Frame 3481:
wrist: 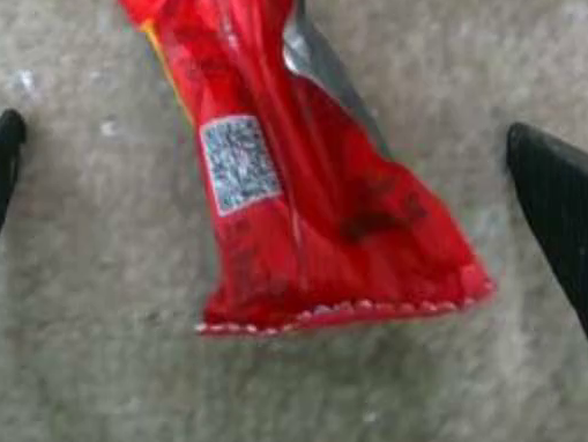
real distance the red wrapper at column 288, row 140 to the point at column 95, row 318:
1.8 in
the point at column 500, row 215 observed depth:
4.8 in
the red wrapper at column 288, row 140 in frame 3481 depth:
4.1 in
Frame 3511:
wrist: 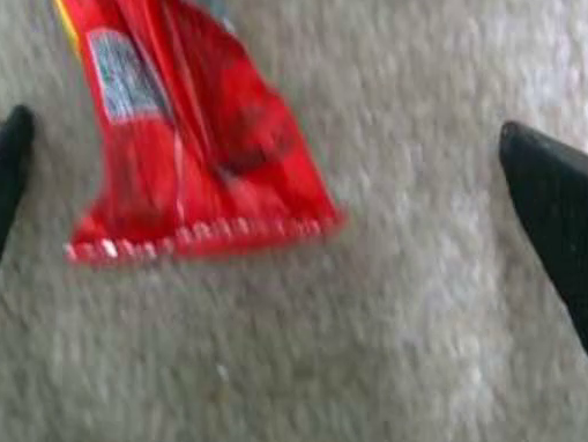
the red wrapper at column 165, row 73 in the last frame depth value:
4.2 in
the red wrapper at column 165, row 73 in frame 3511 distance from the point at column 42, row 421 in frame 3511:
2.2 in
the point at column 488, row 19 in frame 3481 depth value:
4.9 in
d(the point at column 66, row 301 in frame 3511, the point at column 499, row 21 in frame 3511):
4.1 in
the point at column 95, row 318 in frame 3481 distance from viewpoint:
4.3 in
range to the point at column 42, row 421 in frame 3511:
4.3 in
